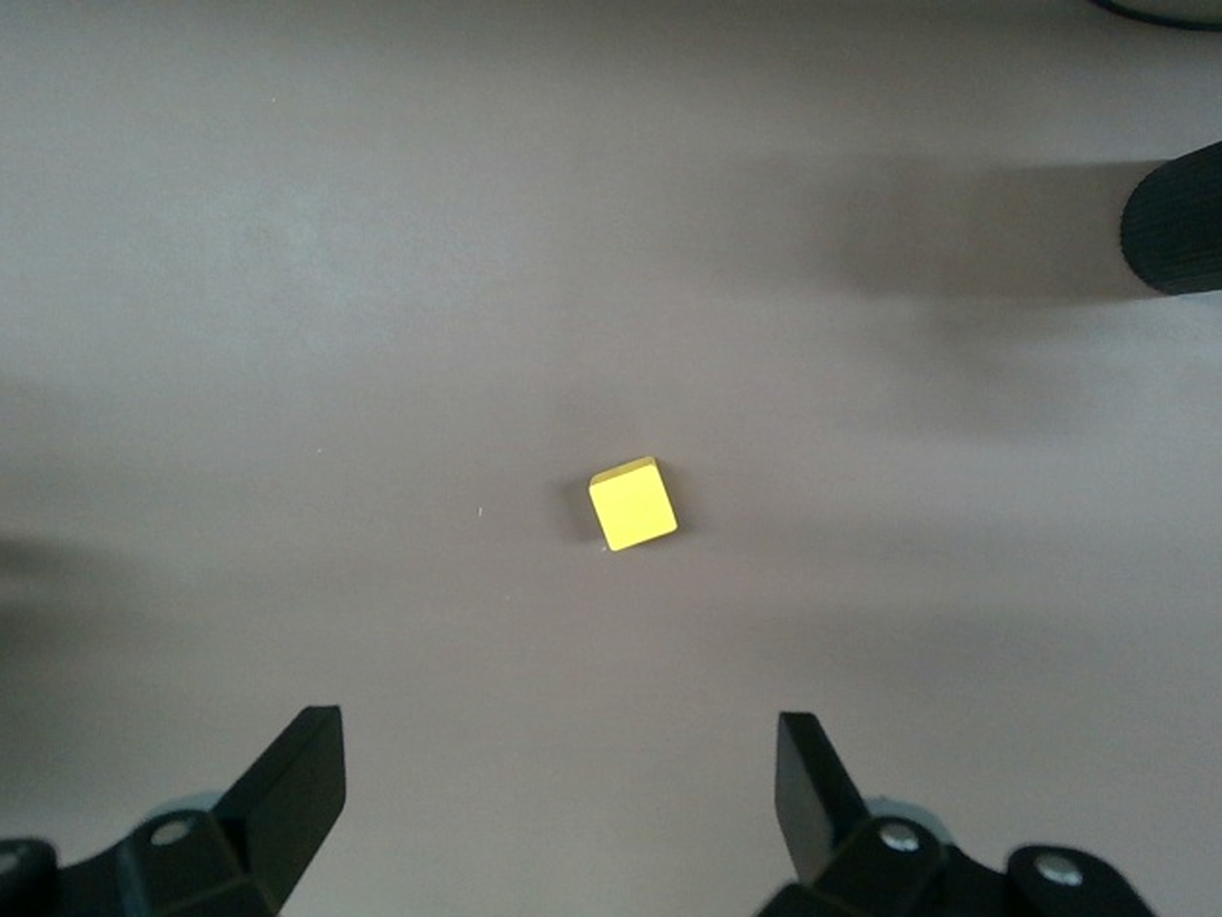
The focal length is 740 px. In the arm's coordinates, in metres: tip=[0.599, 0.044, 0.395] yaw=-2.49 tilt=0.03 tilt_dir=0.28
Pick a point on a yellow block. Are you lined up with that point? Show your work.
Yellow block: pixel (632, 509)
Spot straight below the gripper: (610, 495)
Gap right in the picture ~ 0.016 m
Gap up in the picture ~ -0.009 m
Picture right, in the arm's axes = (cos(yaw), sin(yaw)) = (cos(-2.49), sin(-2.49)) = (-0.795, -0.606)
Picture up, in the arm's axes = (-sin(yaw), cos(yaw)) = (0.606, -0.795)
Move = gap right * picture right + gap up * picture up = 0.016 * (-0.795, -0.606) + (-0.009) * (0.606, -0.795) = (-0.018, -0.003) m
Target = tip + move = (0.599, 0.044) + (-0.018, -0.003) = (0.581, 0.041) m
Length of the move = sqrt((-0.018)**2 + (-0.003)**2) = 0.018 m
Lined up (within 0.02 m)? 0.018 < 0.02, so yes
